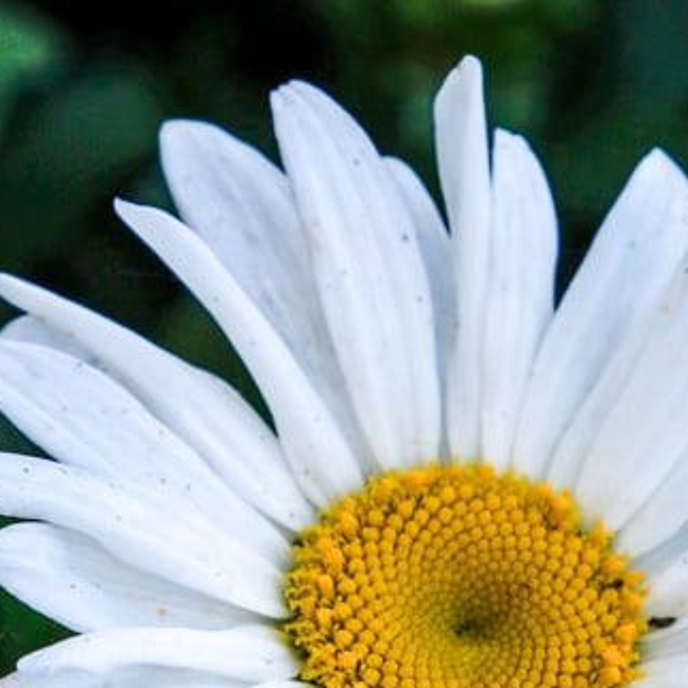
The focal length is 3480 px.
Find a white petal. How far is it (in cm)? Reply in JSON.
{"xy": [466, 246], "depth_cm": 21.9}
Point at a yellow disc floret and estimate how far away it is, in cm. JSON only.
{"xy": [464, 618], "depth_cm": 23.2}
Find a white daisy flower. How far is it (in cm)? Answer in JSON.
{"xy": [464, 573], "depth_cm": 22.9}
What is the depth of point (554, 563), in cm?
23.2
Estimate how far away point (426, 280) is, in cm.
22.5
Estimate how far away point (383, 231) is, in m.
0.221
